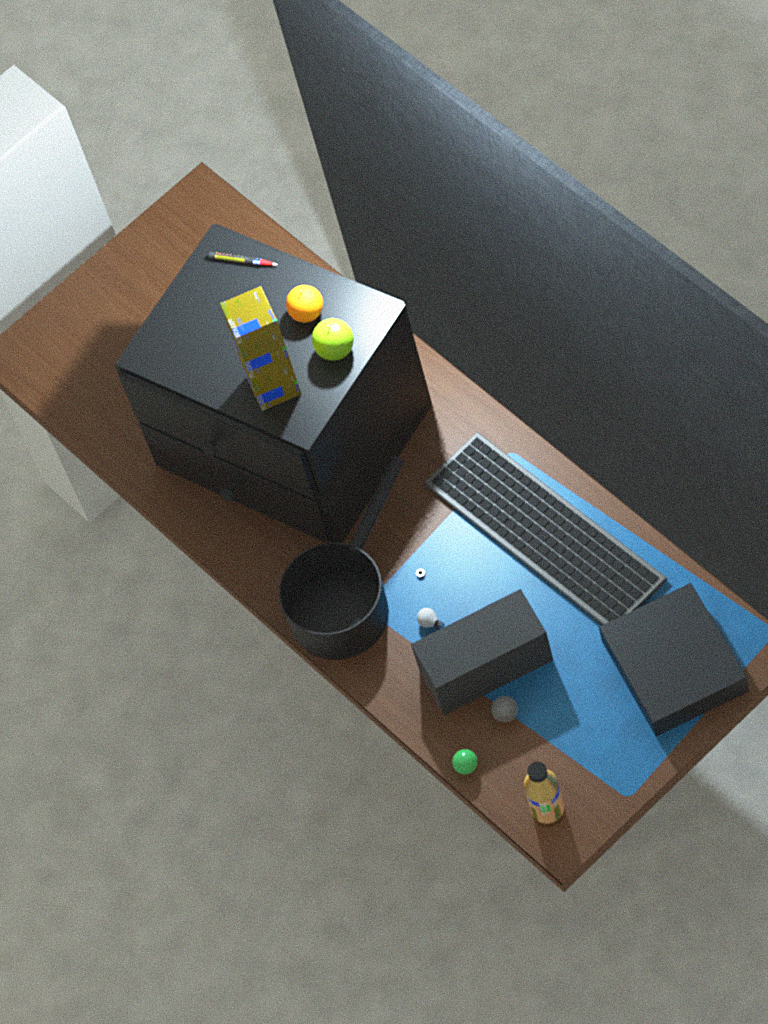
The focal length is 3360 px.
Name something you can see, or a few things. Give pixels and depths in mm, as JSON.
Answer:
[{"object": "marker", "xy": [238, 259], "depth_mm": 5527}, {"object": "keyboard", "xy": [544, 531], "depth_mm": 5535}]

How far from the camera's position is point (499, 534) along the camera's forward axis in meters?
5.545

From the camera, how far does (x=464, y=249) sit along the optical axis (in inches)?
238.58

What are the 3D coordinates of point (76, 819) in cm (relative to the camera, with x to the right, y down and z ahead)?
(-59.1, 59.1, 646.2)

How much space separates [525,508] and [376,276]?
1.129 m

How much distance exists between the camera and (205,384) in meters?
5.428

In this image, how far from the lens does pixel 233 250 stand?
5.551m

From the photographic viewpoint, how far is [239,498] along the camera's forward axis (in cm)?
564.2

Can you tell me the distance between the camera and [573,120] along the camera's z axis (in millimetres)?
7096

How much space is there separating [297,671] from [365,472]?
1.052 meters

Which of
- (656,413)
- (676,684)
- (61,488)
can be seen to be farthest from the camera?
(61,488)

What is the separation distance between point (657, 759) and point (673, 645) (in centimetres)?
18.5

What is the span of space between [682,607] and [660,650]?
8.4 cm

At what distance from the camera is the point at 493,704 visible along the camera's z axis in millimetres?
5372

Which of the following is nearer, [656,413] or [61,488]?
[656,413]

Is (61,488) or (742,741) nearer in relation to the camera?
(742,741)

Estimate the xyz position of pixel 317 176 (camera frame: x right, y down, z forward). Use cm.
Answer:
(-14.1, -71.2, 712.8)

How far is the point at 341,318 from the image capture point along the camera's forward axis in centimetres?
545.1
